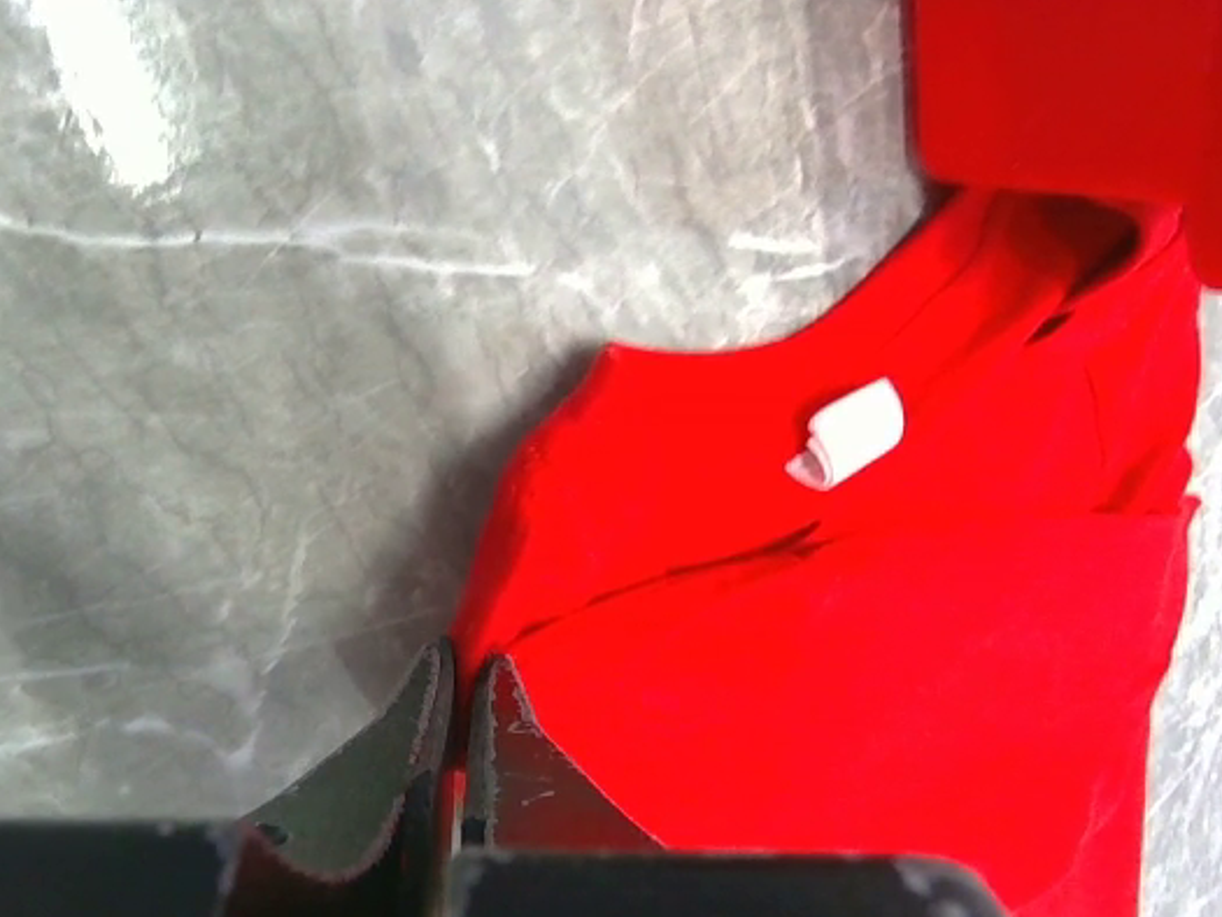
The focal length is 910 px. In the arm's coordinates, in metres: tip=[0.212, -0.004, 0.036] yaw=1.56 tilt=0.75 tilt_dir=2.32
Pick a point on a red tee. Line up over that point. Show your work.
Red tee: pixel (885, 627)
Where the gripper would land: (389, 604)
Gap right in the image ≈ 0.133 m
Gap up in the image ≈ -0.033 m
Image right, in the arm's axes = (cos(yaw), sin(yaw)) = (cos(1.56), sin(1.56)) = (0.011, 1.000)
Image up, in the arm's axes = (-sin(yaw), cos(yaw)) = (-1.000, 0.011)
Move = gap right × image right + gap up × image up = 0.133 × (0.011, 1.000) + (-0.033) × (-1.000, 0.011) = (0.034, 0.133) m
New position = tip + move = (0.212, -0.004) + (0.034, 0.133) = (0.246, 0.129) m
Length of the move = √(0.034² + 0.133²) = 0.137 m
Lined up already (within 0.02 m)? 0.137 ≥ 0.02, so no
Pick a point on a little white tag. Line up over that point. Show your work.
Little white tag: pixel (848, 434)
Where the gripper would land: (389, 604)
Gap right in the image ≈ 0.104 m
Gap up in the image ≈ 0.024 m
Image right, in the arm's axes = (cos(yaw), sin(yaw)) = (cos(1.56), sin(1.56)) = (0.011, 1.000)
Image up, in the arm's axes = (-sin(yaw), cos(yaw)) = (-1.000, 0.011)
Move = gap right × image right + gap up × image up = 0.104 × (0.011, 1.000) + 0.024 × (-1.000, 0.011) = (-0.023, 0.104) m
New position = tip + move = (0.212, -0.004) + (-0.023, 0.104) = (0.189, 0.100) m
Length of the move = √((-0.023)² + 0.104²) = 0.107 m
Lined up already (within 0.02 m)? 0.107 ≥ 0.02, so no
